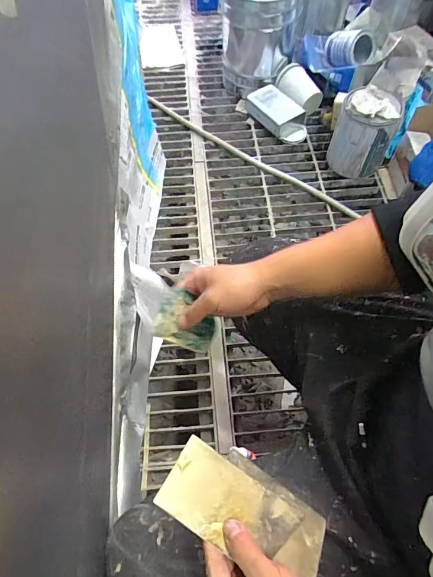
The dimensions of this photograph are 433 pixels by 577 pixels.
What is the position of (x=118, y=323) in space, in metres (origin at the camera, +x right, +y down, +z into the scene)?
(-0.172, 0.061, 0.665)

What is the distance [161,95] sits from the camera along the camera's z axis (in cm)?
133.0

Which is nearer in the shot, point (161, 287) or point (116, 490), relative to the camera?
point (116, 490)

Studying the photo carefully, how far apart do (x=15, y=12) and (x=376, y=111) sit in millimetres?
901

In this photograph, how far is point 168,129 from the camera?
4.157 ft

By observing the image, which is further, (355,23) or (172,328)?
(355,23)

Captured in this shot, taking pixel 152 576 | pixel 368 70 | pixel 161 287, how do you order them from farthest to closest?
pixel 368 70
pixel 161 287
pixel 152 576

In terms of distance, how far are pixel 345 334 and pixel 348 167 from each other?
743mm

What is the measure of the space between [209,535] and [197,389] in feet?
1.706

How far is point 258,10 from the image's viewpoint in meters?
1.063

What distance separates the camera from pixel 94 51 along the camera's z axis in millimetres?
615

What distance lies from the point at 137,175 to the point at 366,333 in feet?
2.342

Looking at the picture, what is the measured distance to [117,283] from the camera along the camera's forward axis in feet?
2.300

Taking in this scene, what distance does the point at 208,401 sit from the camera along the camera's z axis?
876mm

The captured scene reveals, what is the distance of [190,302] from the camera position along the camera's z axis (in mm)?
500

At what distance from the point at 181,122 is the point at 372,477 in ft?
3.896

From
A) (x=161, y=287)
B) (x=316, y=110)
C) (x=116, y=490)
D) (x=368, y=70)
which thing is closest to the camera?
(x=116, y=490)

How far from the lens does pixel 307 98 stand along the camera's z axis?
1200 mm

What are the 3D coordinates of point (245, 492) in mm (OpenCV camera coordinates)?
(31, 214, 399)

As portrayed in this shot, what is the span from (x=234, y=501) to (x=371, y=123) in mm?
954

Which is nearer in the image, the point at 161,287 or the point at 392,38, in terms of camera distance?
the point at 161,287

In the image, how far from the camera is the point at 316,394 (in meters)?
0.533

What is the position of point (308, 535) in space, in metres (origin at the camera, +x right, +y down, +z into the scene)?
(0.096, 0.257, 0.396)
